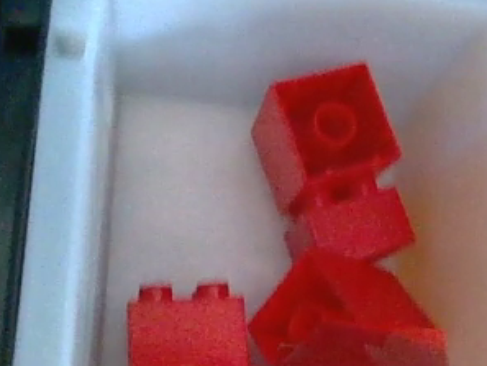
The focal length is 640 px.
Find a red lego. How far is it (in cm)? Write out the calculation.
Pixel: (189, 348)
Opposite edges: (130, 365), (247, 360)
Span in pixels = √((247 - 130)² + (365 - 360)²) = 117 px
Real span ≈ 3.1 cm
Distance = focal length × real span / span in pixels = 640 × 3.1 / 117 = 17.0 cm
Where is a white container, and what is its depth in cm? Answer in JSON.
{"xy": [177, 20], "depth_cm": 17.0}
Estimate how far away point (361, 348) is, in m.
0.087
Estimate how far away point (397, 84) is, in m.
0.203
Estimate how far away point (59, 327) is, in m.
0.124
